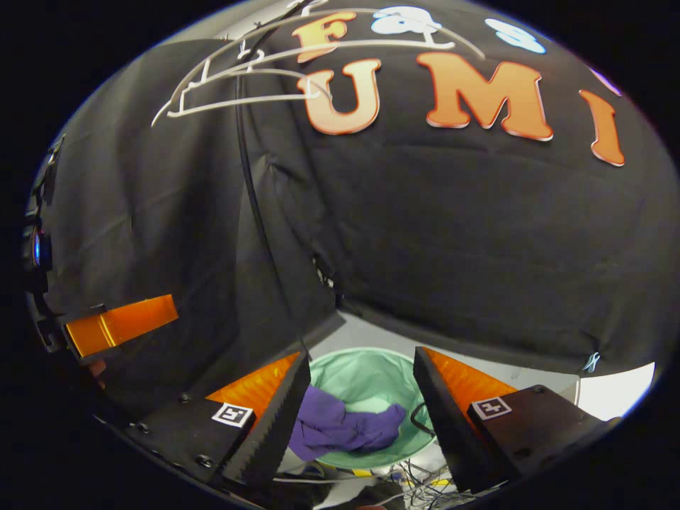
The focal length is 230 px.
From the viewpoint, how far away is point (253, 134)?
2.494ft

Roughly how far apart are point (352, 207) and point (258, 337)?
30.79 inches

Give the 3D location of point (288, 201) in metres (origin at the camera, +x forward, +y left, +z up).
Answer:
(0.969, 0.230, 0.270)

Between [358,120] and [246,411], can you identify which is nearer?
[246,411]

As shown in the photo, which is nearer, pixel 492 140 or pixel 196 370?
pixel 492 140

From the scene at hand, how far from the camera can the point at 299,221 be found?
3.379 ft

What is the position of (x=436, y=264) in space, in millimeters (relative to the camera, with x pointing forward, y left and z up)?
(783, -357, -39)

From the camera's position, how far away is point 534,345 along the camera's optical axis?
0.66 m

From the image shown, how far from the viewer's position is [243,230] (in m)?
0.85

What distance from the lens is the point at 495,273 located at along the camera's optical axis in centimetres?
65.5

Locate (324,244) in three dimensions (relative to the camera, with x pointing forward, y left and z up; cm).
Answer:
(108.1, 7.3, 6.0)

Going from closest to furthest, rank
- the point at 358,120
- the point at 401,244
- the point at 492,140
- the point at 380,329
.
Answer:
the point at 492,140
the point at 358,120
the point at 401,244
the point at 380,329

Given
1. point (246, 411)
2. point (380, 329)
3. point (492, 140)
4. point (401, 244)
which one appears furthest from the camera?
point (380, 329)

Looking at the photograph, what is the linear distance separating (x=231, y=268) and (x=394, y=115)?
2.779 ft

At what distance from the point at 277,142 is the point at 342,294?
0.92 meters

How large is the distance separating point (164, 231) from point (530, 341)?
1.54m

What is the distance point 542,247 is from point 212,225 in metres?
1.15

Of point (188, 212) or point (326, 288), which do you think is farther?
point (326, 288)

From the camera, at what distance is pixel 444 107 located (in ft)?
1.46

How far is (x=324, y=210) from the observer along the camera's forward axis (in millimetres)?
983

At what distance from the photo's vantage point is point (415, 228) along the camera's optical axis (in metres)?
0.75

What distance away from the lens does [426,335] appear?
0.98 meters

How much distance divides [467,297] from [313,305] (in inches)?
29.90
